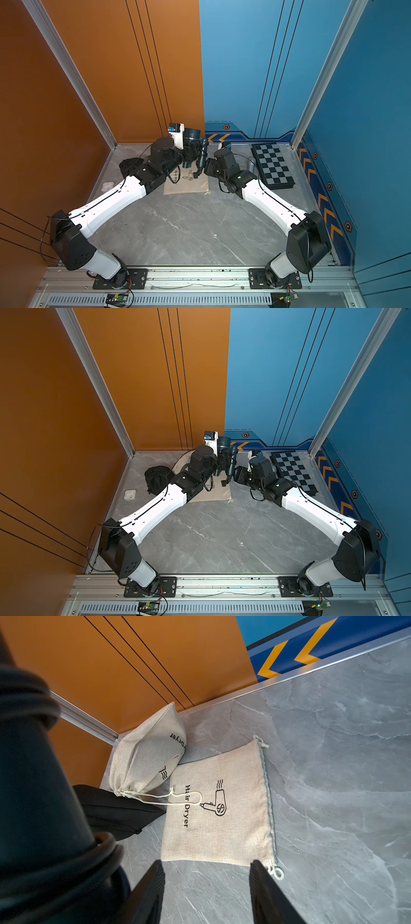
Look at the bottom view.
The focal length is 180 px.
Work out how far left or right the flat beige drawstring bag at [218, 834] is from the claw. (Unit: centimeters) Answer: right 2.3
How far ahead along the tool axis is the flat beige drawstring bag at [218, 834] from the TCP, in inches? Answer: 7.5
